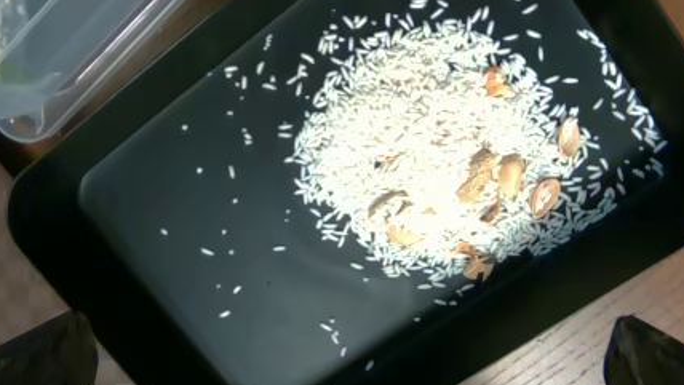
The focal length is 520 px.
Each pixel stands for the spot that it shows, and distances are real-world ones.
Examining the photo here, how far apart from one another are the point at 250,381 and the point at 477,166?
0.161 metres

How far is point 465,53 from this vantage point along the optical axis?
0.231 meters

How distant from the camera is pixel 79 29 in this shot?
20.8 centimetres

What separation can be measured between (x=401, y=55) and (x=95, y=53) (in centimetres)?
14.3

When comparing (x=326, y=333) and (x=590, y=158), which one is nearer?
(x=590, y=158)

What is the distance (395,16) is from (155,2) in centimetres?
11.3

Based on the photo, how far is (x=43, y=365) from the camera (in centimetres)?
8.5

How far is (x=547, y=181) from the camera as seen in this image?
240mm

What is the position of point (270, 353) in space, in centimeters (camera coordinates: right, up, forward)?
(-3.7, -8.3, 27.2)

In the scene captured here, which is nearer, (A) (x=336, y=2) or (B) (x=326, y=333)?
(A) (x=336, y=2)

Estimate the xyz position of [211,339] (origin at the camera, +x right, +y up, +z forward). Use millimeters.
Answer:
(-68, -76, 273)

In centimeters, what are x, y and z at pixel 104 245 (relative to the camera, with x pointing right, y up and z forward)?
(-12.0, -2.7, 26.4)

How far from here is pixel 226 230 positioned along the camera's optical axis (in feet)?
0.849

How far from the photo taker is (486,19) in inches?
8.95

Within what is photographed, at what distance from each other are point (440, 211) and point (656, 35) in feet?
0.375

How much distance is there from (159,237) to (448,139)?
151 millimetres

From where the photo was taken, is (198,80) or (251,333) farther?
(251,333)

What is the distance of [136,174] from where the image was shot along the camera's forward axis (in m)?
0.256

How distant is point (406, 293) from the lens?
0.259 metres

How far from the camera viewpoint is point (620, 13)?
206mm

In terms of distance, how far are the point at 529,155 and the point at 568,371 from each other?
11.4 centimetres
